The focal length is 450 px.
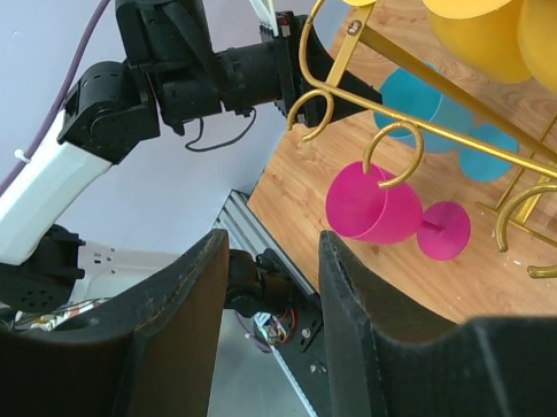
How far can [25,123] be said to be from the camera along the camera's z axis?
0.742 meters

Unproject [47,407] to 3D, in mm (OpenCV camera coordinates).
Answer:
(-24, 21, 48)

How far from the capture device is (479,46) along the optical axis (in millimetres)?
286

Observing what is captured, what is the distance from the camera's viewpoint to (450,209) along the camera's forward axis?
1.809 feet

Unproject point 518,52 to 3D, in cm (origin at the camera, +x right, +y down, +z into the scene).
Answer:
(15.9, -10.3, 28.4)

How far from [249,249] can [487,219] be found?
474mm

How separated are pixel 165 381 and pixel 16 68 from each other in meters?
0.773

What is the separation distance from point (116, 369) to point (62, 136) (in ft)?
1.276

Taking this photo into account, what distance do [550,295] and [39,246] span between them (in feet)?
1.817

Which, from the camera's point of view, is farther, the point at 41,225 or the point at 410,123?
the point at 41,225

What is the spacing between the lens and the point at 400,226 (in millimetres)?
455

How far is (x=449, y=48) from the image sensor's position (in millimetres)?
308

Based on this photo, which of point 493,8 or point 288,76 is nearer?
point 493,8

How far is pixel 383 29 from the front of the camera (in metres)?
0.731

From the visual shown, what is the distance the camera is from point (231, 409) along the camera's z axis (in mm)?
799

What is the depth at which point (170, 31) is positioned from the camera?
348 millimetres

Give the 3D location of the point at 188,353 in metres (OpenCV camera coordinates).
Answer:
(-0.019, 0.030, 0.095)

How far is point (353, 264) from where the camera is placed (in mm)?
112

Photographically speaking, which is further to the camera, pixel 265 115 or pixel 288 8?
pixel 265 115

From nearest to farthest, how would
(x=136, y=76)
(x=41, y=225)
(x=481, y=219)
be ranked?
(x=136, y=76)
(x=41, y=225)
(x=481, y=219)

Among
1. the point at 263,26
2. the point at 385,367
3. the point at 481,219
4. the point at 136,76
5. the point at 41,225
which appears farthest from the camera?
the point at 481,219

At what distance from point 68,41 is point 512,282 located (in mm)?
722

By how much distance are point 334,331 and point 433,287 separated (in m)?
0.486
